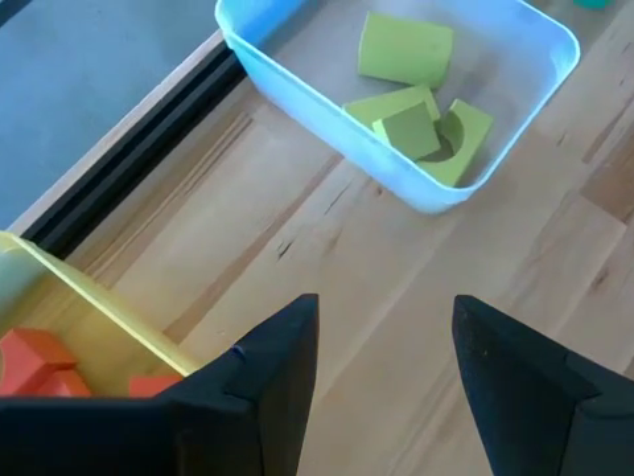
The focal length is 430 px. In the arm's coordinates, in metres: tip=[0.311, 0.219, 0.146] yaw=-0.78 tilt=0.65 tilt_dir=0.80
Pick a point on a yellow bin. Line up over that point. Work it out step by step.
Yellow bin: at (8, 270)
Going straight down, the gripper lands at: (374, 351)
Offset right in the image ≈ -0.208 m
Offset up in the image ≈ 0.042 m
Image right, in the arm's axes = (cos(yaw), sin(yaw)) = (cos(-0.78), sin(-0.78)) = (0.711, -0.703)
Image up, in the arm's axes = (-sin(yaw), cos(yaw)) = (0.703, 0.711)
Move = offset right × image right + offset up × image up = -0.208 × (0.711, -0.703) + 0.042 × (0.703, 0.711) = (-0.118, 0.176) m
New position = tip + move = (0.311, 0.219) + (-0.118, 0.176) = (0.193, 0.395) m
Distance to move = √((-0.118)² + 0.176²) = 0.212 m
Lined up already (within 0.02 m)? 0.212 ≥ 0.02, so no
